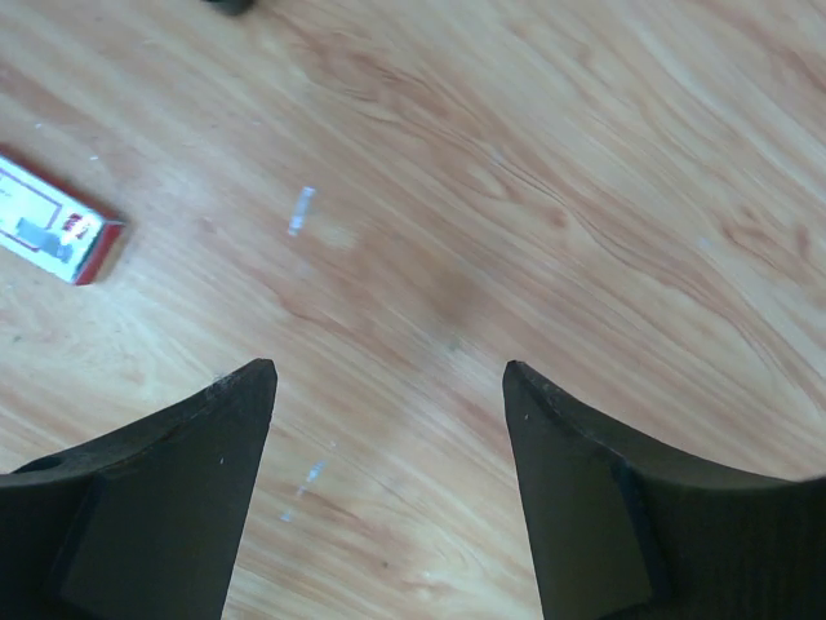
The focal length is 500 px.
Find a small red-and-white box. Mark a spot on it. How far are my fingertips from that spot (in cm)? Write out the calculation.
Where the fingertips would meet: pixel (387, 372), depth ~ 14.9 cm
Small red-and-white box: pixel (58, 233), depth ~ 23.7 cm
Ahead = object depth - fingertip depth = 23.7 - 14.9 = 8.8 cm
Right of the fingertips ~ -16.1 cm
Down from the fingertips ~ -5.5 cm
Distance = sqrt(ahead**2 + right**2 + down**2) = sqrt(8.8**2 + (-16.1)**2 + (-5.5)**2) = 19.2 cm
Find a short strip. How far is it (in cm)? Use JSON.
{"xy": [301, 211], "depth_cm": 25.8}
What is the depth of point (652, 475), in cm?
6.7
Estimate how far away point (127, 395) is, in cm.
26.7
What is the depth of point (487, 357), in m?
0.277
